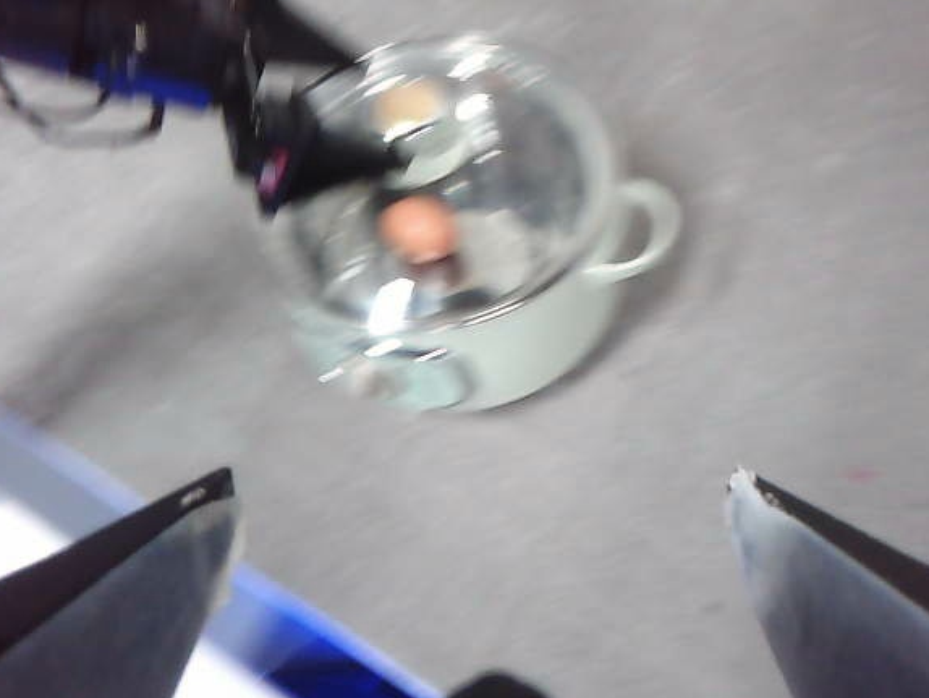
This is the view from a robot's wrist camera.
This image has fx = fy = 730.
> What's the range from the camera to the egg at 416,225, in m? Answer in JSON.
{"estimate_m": 0.517}
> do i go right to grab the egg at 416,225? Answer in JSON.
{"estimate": false}
